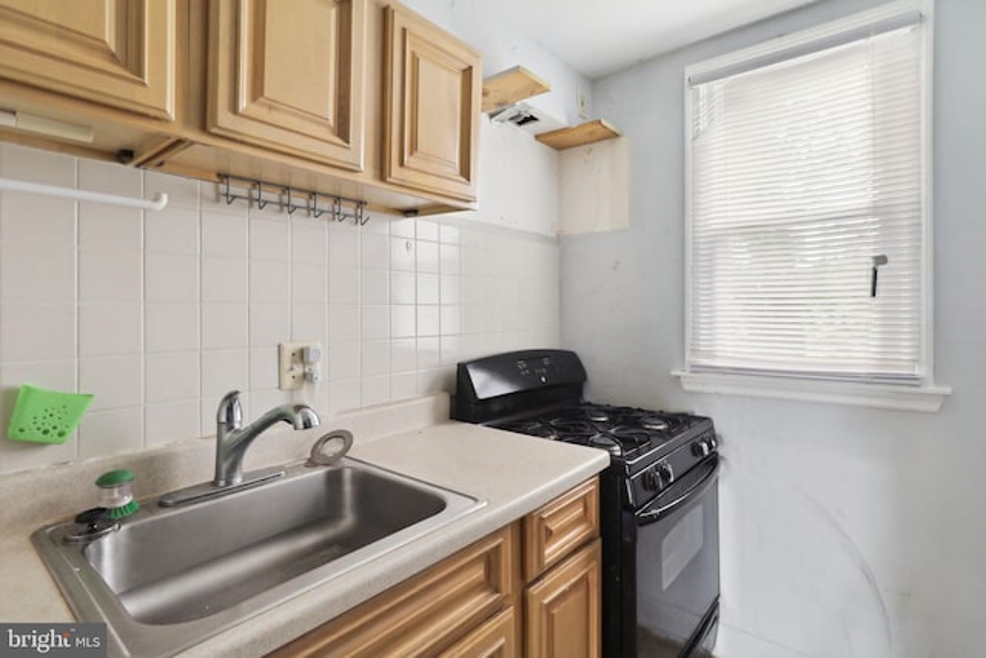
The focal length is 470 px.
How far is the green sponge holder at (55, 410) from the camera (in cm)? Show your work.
Edges: (11, 411), (80, 422)
True span ≈ 13.3 cm
Span in pixels = sqrt((80 - 11)^2 + (422 - 411)^2) = 70 px
Depth = focal length * true span / span in pixels = 470 * 13.3 / 70 = 89.3 cm
